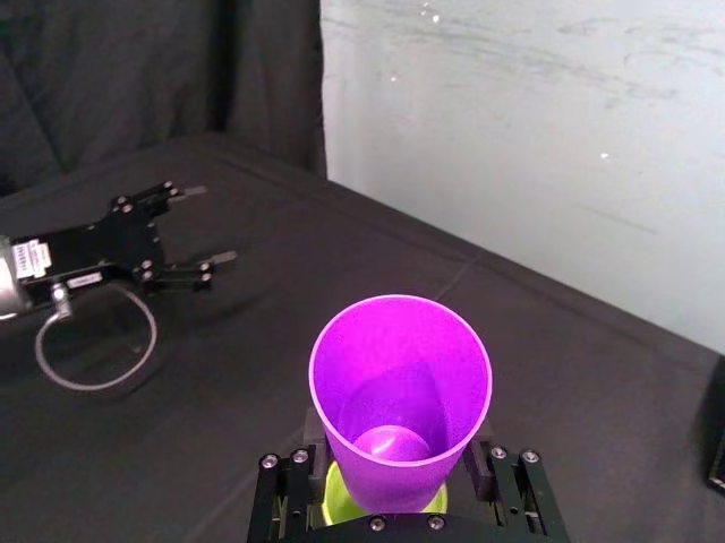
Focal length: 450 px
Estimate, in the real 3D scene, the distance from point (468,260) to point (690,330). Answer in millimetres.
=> Looks like 422 mm.
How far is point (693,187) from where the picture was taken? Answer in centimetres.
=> 58.2 cm from the camera.
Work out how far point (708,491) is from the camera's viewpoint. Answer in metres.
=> Around 0.321 m.
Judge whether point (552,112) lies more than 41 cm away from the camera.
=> Yes.
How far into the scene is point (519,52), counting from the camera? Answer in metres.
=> Looks like 0.648 m.
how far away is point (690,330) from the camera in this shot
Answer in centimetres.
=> Approximately 68.0 cm.
